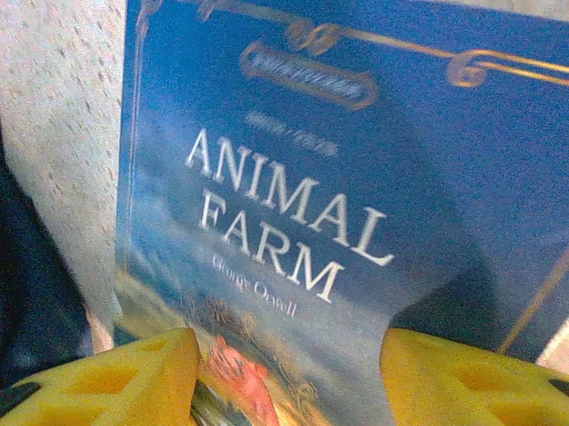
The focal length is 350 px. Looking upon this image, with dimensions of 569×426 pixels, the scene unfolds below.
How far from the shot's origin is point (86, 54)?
0.528 feet

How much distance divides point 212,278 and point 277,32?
0.087 m

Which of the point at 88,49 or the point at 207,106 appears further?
the point at 88,49

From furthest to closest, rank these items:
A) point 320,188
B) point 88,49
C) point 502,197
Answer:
point 88,49, point 320,188, point 502,197

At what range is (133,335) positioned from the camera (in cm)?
18.0

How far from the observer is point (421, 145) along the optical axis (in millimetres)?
82

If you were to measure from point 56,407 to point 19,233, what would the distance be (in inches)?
8.58

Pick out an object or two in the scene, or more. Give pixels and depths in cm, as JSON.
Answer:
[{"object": "cover", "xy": [293, 203], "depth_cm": 10.4}]

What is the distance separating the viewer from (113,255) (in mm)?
190

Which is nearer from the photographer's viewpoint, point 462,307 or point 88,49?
point 462,307

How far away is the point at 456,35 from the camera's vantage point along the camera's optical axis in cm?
7.3

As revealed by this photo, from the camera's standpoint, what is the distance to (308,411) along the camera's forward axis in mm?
118

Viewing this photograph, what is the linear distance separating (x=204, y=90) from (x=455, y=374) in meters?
0.108

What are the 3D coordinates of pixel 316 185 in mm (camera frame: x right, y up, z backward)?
(9, 9, -99)

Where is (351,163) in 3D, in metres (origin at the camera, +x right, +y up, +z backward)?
(0.017, 0.014, -0.092)

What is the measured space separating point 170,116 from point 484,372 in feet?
0.409

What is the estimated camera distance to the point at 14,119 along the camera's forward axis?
228mm

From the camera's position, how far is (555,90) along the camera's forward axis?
0.066 meters
